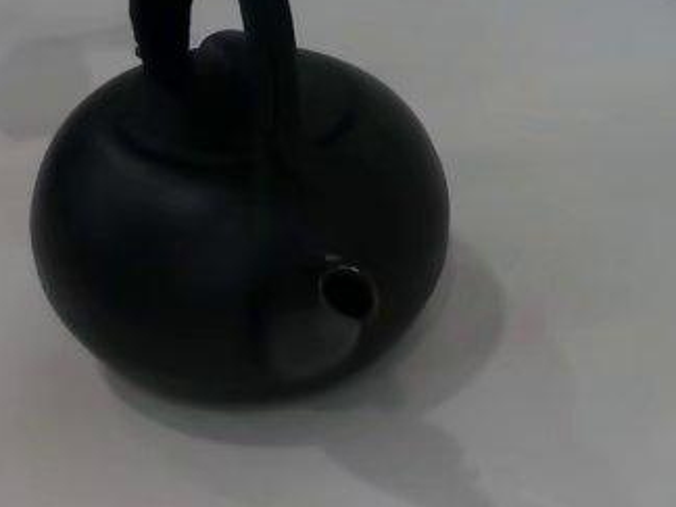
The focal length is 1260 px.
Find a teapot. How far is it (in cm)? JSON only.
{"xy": [243, 199], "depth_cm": 35.4}
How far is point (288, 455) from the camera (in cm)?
38.2
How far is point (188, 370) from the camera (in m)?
0.37
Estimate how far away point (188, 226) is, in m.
0.35
